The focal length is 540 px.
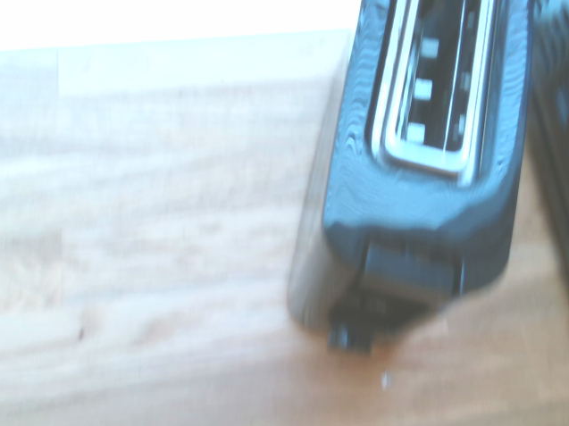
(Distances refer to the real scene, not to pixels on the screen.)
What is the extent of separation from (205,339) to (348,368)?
0.09 m

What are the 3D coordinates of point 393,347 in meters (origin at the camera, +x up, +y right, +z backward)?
(-0.080, 0.065, -0.323)

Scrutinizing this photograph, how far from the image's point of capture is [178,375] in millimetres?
309

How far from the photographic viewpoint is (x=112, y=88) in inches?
14.61

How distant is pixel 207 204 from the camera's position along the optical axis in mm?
351

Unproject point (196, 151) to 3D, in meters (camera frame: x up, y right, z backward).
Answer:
(0.041, -0.059, -0.363)

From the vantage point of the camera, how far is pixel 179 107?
1.219 feet

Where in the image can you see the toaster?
[426, 161]

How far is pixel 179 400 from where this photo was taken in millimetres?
304

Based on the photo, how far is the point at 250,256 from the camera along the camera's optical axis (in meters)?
0.34

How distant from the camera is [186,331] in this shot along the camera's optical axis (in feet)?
1.05

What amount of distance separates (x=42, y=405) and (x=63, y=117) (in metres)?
0.18

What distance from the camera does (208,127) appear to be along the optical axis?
369mm

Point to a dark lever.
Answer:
(355,331)

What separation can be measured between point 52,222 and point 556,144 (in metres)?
0.31

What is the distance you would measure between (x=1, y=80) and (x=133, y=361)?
204 millimetres
